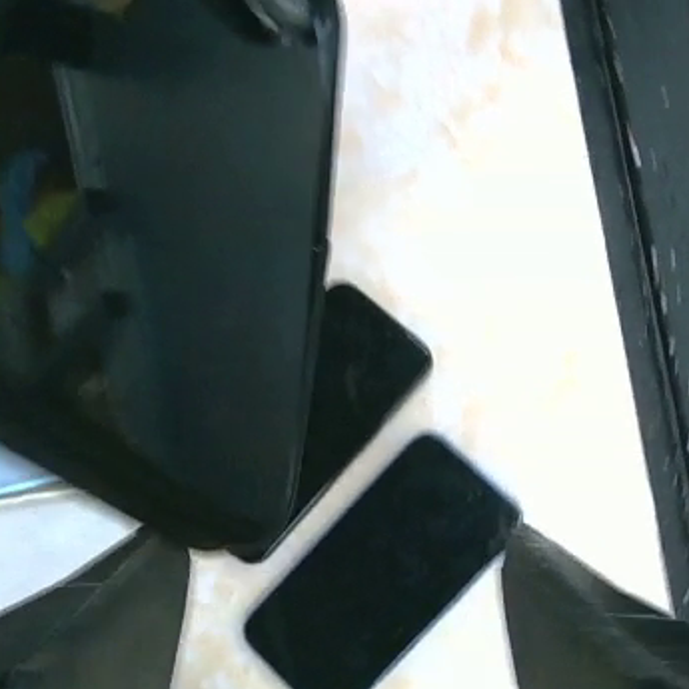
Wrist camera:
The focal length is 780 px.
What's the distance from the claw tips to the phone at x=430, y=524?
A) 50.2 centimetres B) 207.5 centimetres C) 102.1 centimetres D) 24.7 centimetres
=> D
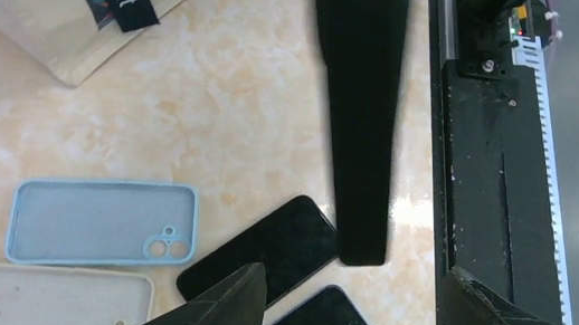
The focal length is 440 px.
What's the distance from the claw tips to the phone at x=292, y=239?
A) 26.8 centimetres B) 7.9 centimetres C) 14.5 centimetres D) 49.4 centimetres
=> A
